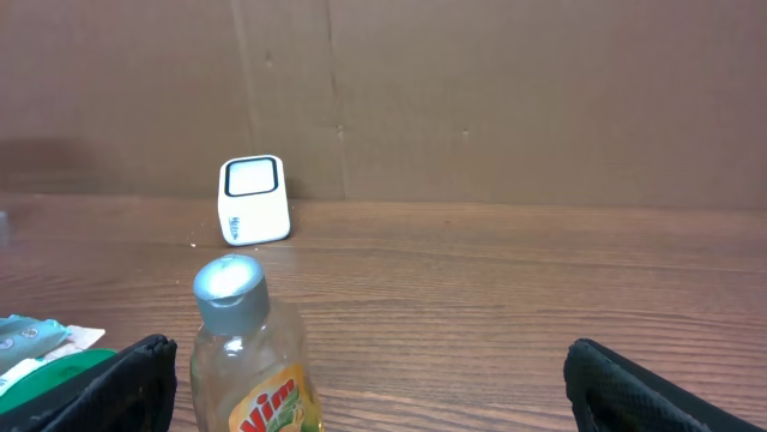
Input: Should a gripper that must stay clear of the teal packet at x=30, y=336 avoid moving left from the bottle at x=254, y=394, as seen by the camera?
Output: yes
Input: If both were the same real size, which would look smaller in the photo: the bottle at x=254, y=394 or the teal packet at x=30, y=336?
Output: the teal packet
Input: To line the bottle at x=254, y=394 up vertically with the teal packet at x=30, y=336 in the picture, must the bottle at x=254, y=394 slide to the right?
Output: no
